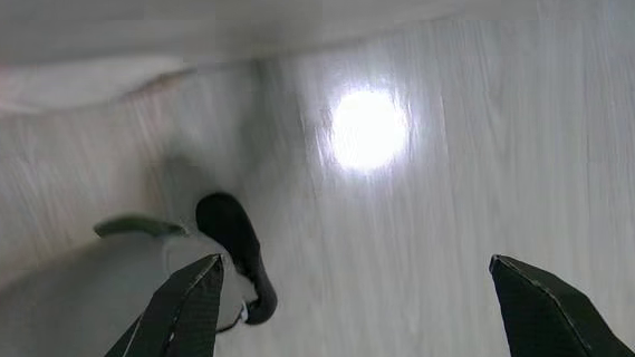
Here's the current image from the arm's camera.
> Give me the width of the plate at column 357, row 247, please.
Not found
> Where in the image do you see the lamp glare, and how far from the camera (in metres)?
column 367, row 127, 0.589 metres
